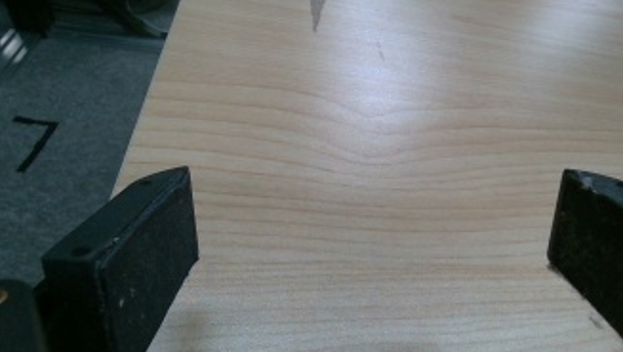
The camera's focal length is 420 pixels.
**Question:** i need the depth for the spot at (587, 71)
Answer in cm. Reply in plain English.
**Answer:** The spot at (587, 71) appears at a camera distance of 24.3 cm.

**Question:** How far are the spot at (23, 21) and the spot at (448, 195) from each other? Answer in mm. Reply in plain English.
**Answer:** From the spot at (23, 21) to the spot at (448, 195) it is 1403 mm.

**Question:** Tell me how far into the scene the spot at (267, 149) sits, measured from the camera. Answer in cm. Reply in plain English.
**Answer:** From where the picture was taken, the spot at (267, 149) is about 16.2 cm away.

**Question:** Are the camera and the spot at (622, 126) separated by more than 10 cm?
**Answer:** yes

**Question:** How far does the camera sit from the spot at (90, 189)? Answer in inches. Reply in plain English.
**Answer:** The distance between the lens and the spot at (90, 189) is 36.9 in.

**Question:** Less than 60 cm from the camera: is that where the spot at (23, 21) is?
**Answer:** no

